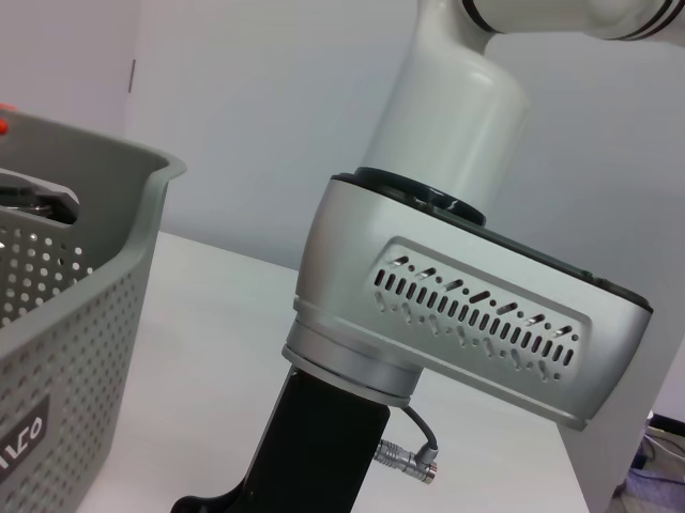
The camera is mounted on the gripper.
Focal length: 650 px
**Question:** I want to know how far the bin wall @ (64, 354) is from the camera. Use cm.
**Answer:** It's roughly 27.4 centimetres from the lens.

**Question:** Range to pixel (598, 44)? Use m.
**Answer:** It's 0.792 metres away.

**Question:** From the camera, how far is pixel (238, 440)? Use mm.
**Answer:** Around 483 millimetres.

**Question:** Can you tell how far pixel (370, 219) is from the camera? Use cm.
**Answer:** I'd say 24.5 centimetres.

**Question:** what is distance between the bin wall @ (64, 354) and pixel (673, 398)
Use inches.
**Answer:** 115.7 inches or so.

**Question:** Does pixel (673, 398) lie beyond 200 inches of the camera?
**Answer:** no

